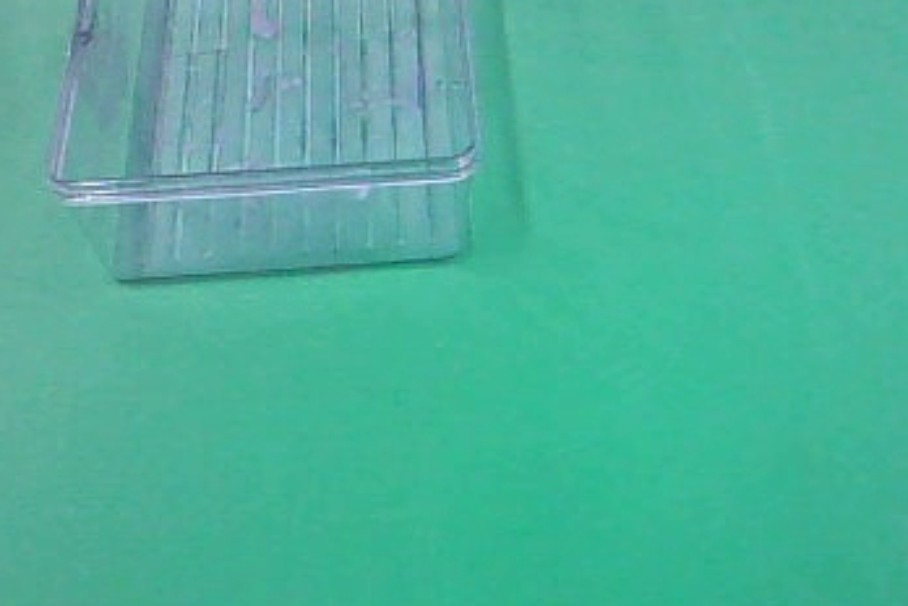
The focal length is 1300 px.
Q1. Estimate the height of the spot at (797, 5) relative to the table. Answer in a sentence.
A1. Measured up from the table, the spot at (797, 5) is at 0.0 centimetres.

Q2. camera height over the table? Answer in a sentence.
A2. The lens's height over the table is 33.2 centimetres.

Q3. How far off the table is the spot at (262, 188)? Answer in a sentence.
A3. Measured up from the table, the spot at (262, 188) is at 4.5 centimetres.

